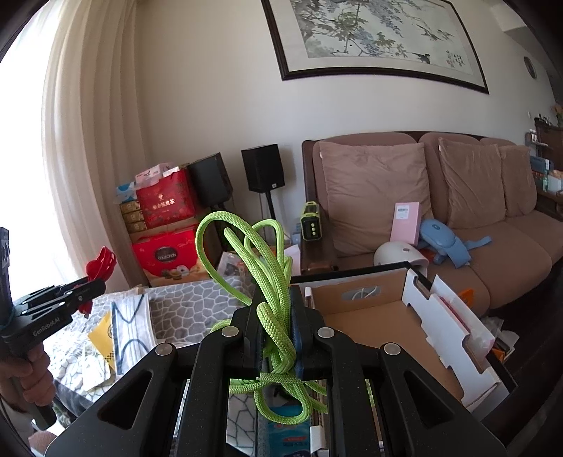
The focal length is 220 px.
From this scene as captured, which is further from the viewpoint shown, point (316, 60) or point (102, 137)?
point (316, 60)

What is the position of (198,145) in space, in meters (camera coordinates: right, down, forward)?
(-0.450, -0.521, 1.144)

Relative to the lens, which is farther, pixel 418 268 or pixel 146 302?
pixel 418 268

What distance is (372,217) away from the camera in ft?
2.728

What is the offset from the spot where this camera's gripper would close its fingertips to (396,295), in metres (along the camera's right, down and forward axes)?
(0.206, 0.069, 0.191)

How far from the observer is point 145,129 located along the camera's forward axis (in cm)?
108.7

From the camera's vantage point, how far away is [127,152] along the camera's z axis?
936 mm

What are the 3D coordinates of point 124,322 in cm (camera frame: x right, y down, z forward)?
(-30.3, 17.8, 33.0)

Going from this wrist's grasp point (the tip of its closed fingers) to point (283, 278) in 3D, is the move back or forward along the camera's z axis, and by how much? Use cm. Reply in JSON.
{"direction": "back", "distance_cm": 2.9}

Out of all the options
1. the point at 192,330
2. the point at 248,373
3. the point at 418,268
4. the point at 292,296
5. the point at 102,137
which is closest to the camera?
the point at 248,373

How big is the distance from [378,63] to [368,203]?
91.9 centimetres

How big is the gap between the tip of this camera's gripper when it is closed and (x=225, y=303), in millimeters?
341

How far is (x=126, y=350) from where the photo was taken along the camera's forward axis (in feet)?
0.943

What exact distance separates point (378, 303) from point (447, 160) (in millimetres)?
1007

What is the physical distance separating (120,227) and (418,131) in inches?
67.17

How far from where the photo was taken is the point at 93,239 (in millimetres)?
659

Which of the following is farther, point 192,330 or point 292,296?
point 192,330

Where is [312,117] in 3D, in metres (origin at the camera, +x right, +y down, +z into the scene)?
(0.203, -0.642, 1.062)

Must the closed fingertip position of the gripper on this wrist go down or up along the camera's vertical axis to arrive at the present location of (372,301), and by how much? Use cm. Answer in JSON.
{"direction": "down", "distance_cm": 7.6}

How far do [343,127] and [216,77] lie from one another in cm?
79.7

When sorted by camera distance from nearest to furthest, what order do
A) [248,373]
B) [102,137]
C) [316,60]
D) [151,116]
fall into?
[248,373]
[102,137]
[316,60]
[151,116]

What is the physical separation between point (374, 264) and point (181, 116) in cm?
127.7

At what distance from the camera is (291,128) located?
1.095 metres

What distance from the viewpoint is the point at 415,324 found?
0.846ft

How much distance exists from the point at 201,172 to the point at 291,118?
1.885ft

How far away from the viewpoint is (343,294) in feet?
1.071

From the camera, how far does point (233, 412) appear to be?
0.204 metres
